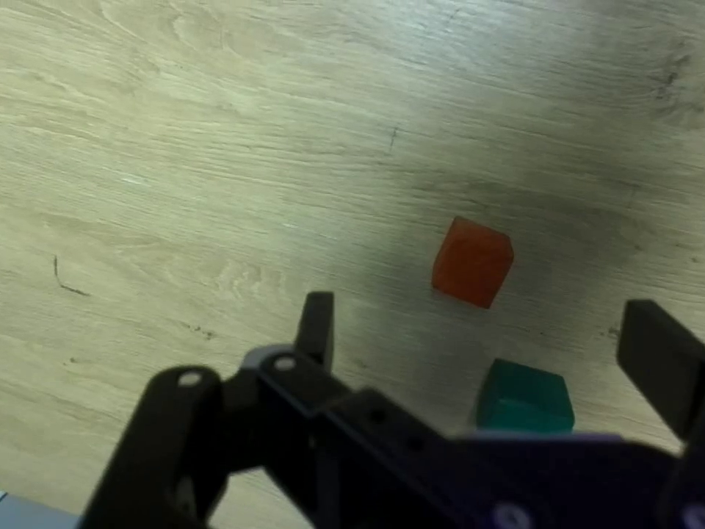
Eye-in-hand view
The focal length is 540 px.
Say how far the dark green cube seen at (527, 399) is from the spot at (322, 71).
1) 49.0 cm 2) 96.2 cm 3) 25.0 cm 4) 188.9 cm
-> 3)
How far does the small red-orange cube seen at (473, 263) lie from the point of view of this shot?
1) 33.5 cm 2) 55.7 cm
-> 1)
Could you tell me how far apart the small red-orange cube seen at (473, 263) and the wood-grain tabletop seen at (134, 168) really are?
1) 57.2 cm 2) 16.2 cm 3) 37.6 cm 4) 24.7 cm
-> 4)
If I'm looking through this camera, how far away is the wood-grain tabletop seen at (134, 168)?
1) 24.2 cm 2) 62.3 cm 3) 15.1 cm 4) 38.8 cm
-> 4)
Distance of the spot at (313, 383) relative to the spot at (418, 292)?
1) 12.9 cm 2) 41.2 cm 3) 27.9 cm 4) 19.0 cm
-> 3)
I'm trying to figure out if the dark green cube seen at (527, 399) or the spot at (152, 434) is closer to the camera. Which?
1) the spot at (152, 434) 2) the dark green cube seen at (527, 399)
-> 1)
